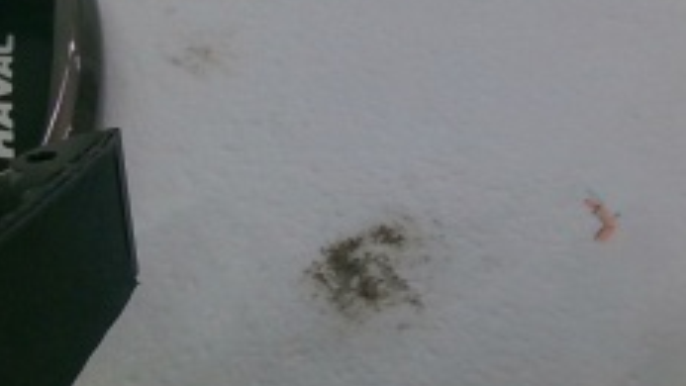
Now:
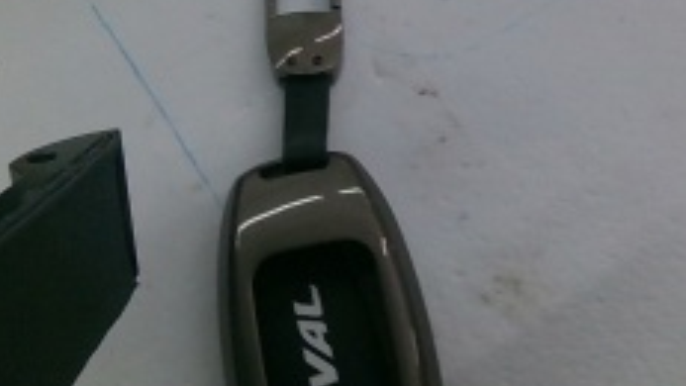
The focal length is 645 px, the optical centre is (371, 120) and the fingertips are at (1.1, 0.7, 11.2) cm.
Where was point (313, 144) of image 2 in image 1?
out of view
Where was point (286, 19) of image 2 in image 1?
out of view
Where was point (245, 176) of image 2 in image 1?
out of view
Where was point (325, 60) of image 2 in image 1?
out of view
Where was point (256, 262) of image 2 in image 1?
out of view
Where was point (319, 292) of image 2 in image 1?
[14, 38]
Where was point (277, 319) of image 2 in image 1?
out of view
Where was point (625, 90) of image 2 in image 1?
out of view
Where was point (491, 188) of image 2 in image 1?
out of view
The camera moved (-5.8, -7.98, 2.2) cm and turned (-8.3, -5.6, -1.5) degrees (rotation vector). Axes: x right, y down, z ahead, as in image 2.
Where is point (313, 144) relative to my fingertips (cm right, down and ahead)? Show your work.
In image 1: out of view, so can't triangulate
Estimated depth ≈ 15.1 cm
Right of the camera = (x - centre x) * depth / focal length = (313 - 371) * 15.1 / 645 = -1.4 cm
Down from the camera = (y - centre y) * depth / focal length = (144 - 120) * 15.1 / 645 = 0.6 cm
From the fingertips = (right, down, depth) - fingertips = (-1.4, 0.6, 15.1) - (1.1, 0.7, 11.2) = (-2.5, -0.1, 3.9) cm
Would closing now pinch that exact spot? no
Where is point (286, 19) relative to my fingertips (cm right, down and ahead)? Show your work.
In image 1: out of view, so can't triangulate
Estimated depth ≈ 17.3 cm
Right of the camera = (x - centre x) * depth / focal length = (286 - 371) * 17.3 / 645 = -2.3 cm
Down from the camera = (y - centre y) * depth / focal length = (19 - 120) * 17.3 / 645 = -2.7 cm
From the fingertips = (right, down, depth) - fingertips = (-2.3, -2.7, 17.3) - (1.1, 0.7, 11.2) = (-3.4, -3.4, 6.1) cm
Would closing now pinch that exact spot? no
